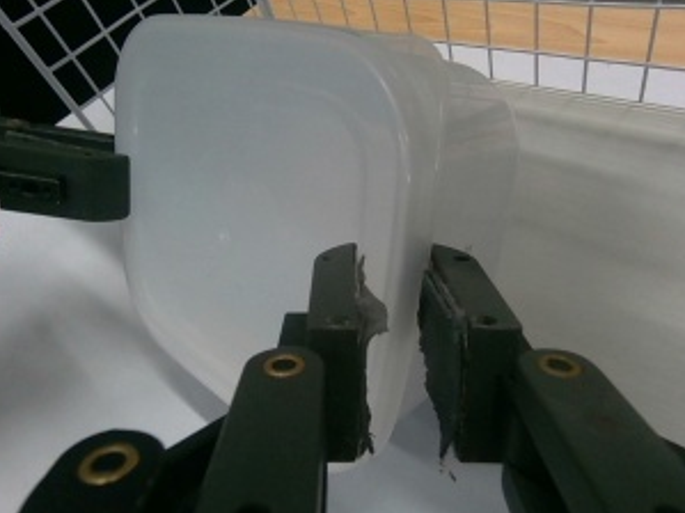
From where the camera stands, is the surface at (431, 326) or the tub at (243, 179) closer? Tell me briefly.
Pretty sure it's the surface at (431, 326).
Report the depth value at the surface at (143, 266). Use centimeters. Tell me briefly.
18.6 cm from the camera.
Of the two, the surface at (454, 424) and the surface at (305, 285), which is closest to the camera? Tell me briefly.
The surface at (454, 424) is closer.
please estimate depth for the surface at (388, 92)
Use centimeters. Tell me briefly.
It's roughly 9.4 cm from the lens.
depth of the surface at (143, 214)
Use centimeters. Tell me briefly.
Roughly 17.9 cm.
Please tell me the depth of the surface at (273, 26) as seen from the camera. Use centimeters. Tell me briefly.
Estimated at 11.8 cm.
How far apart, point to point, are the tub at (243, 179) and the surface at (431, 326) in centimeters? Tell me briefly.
It comes to 7.9 cm.
